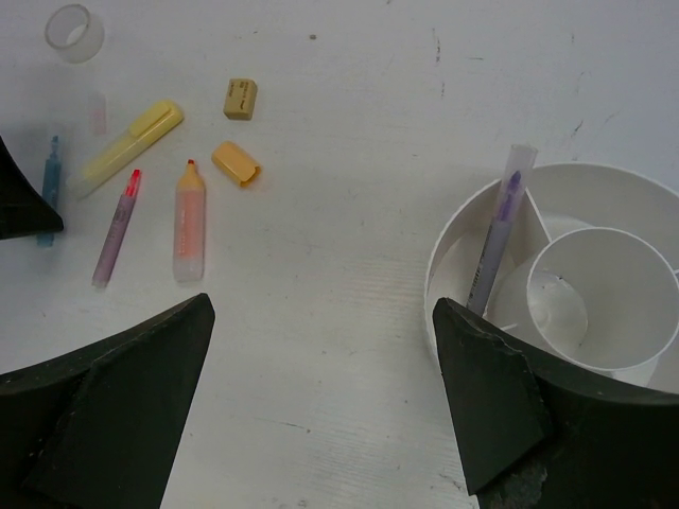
(1) With respect to the gripper, is the yellow cap at [231, 159] located on the left or on the right?
Solution: Left
(2) Would you need to slide right to line up with the pink marker at [125, 204]? Answer yes or no.
Solution: No
(3) I'd like the distance from the camera to the pink marker at [125, 204]. Give it in inches.
Solution: Around 14.0 inches
(4) 16 inches forward along the gripper axis — would that still leave it short of the yellow cap at [231, 159]? Answer yes or no.
Solution: No
(5) Give me the side offset to the orange highlighter, measured from the fingertips. Give it in inches.
Solution: Left by 4.6 inches
